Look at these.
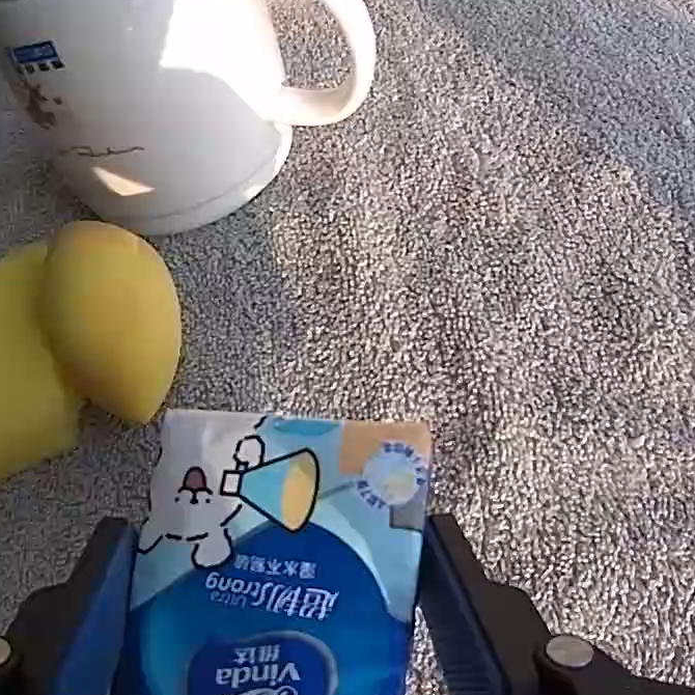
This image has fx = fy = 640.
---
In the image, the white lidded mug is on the left.
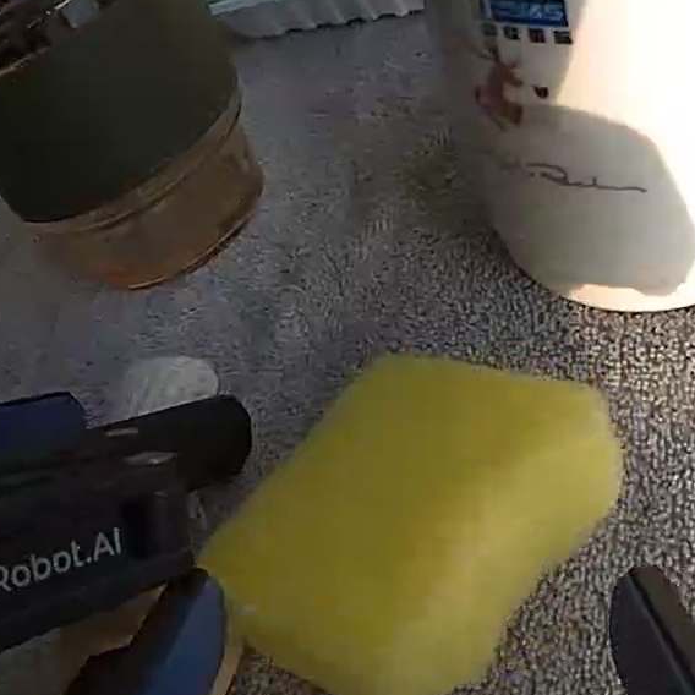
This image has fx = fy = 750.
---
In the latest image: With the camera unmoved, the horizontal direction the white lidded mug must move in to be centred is left.
